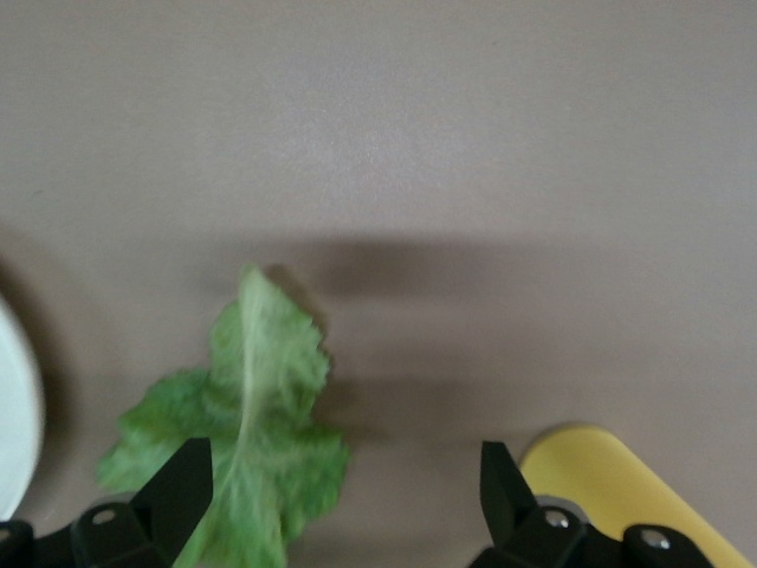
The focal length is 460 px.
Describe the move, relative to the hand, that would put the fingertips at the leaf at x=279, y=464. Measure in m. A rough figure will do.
In the tool frame, the leaf at x=279, y=464 is offset from the fingertips by 0.04 metres to the left, 0.04 metres down and 0.06 metres forward.

